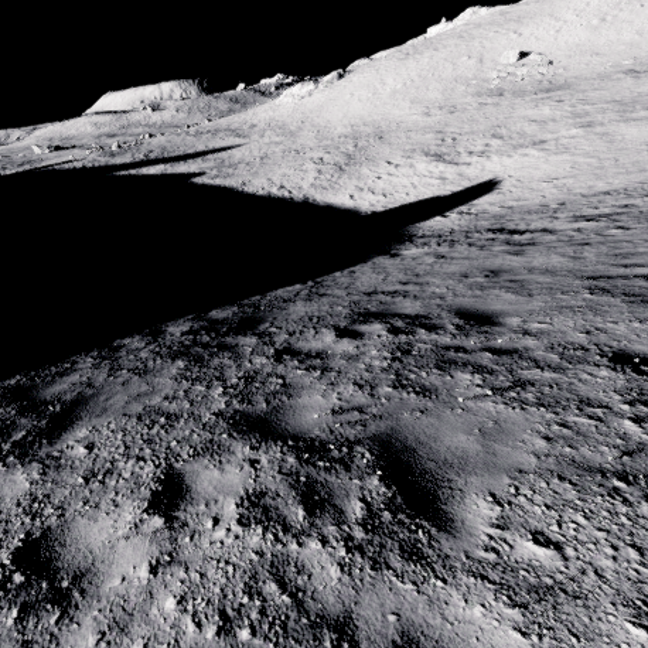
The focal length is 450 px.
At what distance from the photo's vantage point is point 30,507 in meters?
3.62

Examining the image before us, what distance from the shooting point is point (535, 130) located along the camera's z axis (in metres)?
38.0

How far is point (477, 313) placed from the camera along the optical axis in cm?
727

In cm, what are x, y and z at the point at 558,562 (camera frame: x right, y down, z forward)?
(133, 137, 261)

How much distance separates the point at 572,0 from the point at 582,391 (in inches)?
3151

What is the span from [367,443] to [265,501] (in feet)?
3.46

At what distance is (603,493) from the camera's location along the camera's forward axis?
9.99 feet

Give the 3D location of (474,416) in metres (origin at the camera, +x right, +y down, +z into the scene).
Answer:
(1.35, 0.86, 4.19)

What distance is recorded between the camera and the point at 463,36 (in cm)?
7129

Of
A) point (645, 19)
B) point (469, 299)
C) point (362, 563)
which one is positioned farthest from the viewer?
point (645, 19)

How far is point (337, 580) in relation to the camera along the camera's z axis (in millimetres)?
2643

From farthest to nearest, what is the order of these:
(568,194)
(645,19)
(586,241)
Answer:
(645,19), (568,194), (586,241)

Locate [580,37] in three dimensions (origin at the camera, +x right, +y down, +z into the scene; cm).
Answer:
(2972, -3323, 5893)

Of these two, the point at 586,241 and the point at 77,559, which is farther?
the point at 586,241

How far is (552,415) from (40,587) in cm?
423

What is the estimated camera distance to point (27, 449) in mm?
4574

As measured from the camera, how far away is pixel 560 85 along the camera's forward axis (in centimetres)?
5018

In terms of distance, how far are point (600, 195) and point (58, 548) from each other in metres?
23.5

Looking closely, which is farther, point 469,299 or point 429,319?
point 469,299

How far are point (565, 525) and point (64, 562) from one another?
3.38m

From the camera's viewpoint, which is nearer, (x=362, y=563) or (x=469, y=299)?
(x=362, y=563)

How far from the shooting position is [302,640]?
2.31 meters

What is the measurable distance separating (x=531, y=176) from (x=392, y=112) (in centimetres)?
3640
